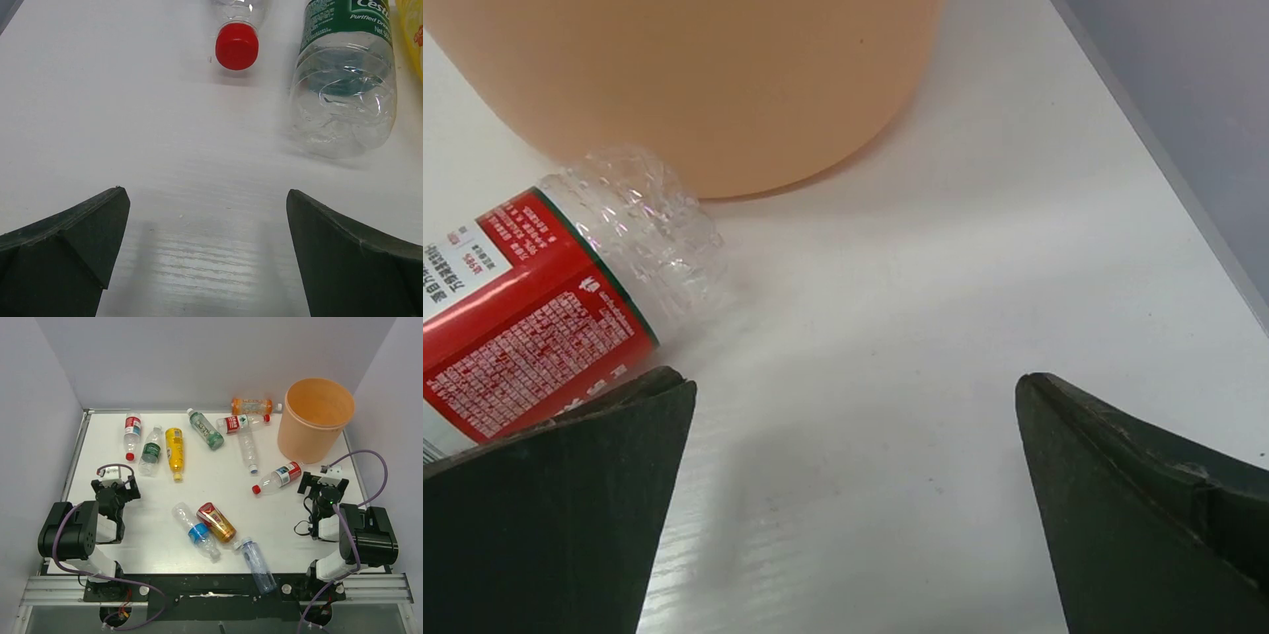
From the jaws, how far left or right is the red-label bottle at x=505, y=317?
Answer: 9.0 centimetres left
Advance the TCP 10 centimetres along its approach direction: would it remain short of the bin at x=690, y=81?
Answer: no
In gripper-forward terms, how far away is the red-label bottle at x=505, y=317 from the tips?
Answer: 1.2 centimetres
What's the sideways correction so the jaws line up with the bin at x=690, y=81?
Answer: 5.1 centimetres left
